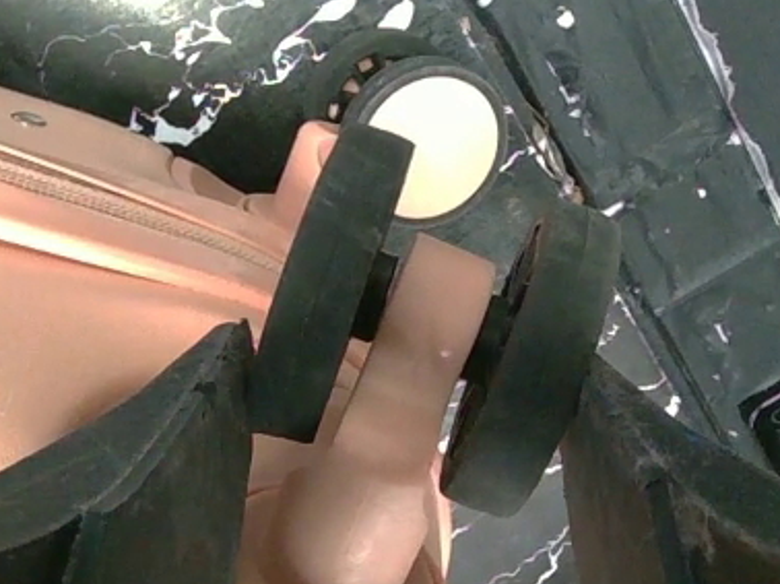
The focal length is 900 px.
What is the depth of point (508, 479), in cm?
13.5
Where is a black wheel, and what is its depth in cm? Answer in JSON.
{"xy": [533, 351], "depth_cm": 12.7}
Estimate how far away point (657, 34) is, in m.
0.325
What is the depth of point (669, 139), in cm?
34.1
